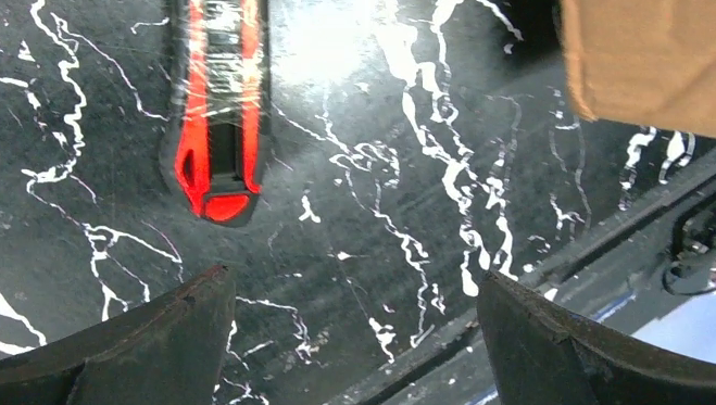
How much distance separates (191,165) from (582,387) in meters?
0.149

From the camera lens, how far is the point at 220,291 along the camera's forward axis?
13.5 centimetres

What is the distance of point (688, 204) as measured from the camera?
36.6 cm

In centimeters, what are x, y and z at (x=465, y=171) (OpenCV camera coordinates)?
(5.9, -1.7, 25.6)

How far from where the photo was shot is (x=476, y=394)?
36.0 centimetres

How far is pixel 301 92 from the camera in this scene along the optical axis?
0.659ft

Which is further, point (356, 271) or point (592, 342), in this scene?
point (356, 271)

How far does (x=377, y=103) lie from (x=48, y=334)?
177mm

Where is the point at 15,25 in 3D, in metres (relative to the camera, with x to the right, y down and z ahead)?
(-0.110, -0.057, 0.153)

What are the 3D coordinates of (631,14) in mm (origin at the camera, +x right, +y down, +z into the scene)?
(102, -70, 174)

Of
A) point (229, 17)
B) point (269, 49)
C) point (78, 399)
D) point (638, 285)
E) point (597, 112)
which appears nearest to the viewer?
point (78, 399)

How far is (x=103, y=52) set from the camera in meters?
0.166

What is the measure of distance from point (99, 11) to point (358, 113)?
0.106m

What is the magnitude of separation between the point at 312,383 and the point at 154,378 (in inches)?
7.90

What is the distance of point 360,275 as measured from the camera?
25.7cm

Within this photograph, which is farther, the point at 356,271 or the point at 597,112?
the point at 356,271

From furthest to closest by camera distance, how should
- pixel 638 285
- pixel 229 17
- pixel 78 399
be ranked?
1. pixel 638 285
2. pixel 229 17
3. pixel 78 399

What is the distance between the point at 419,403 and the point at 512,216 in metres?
0.154

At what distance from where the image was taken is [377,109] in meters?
0.219

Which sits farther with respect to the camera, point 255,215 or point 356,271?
point 356,271

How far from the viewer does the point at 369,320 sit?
276mm

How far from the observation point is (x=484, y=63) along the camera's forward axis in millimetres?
232

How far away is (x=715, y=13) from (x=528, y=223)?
6.30 inches
